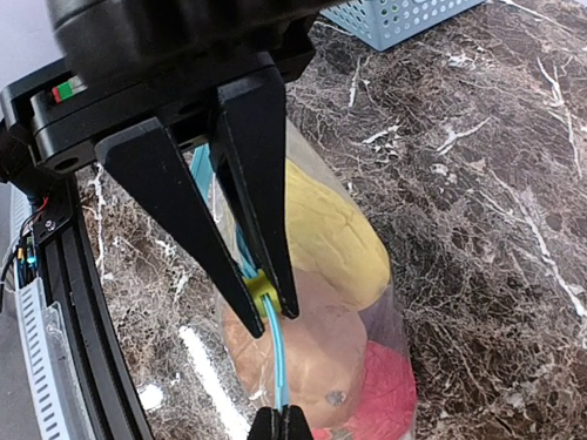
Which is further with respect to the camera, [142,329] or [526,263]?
[142,329]

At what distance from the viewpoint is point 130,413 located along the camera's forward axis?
299 millimetres

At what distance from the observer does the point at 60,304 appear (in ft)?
1.244

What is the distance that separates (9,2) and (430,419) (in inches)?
29.83

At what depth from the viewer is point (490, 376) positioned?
24.1 cm

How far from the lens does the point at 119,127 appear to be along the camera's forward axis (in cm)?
9.7

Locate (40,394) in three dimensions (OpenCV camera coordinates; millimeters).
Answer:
(-256, 179, 327)

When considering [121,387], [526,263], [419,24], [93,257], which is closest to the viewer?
[526,263]

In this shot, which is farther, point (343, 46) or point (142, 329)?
point (343, 46)

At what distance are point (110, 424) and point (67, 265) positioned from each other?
0.196 m

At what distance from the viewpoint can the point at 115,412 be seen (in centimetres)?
30.0

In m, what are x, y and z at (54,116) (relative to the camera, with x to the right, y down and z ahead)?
(-0.062, -0.027, 0.090)

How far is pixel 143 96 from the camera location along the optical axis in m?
0.097

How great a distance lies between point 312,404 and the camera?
0.464 ft

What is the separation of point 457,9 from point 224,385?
497 mm

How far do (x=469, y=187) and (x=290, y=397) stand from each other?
0.831ft

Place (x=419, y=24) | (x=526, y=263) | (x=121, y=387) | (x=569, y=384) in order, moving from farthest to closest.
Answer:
(x=419, y=24) → (x=121, y=387) → (x=526, y=263) → (x=569, y=384)

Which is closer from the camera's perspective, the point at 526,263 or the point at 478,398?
the point at 478,398

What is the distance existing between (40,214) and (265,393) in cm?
45.4

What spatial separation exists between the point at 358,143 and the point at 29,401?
430 mm

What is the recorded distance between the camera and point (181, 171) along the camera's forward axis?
10.4cm

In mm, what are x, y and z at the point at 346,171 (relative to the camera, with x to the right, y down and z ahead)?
(49, -44, 366)

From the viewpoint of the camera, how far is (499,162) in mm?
325
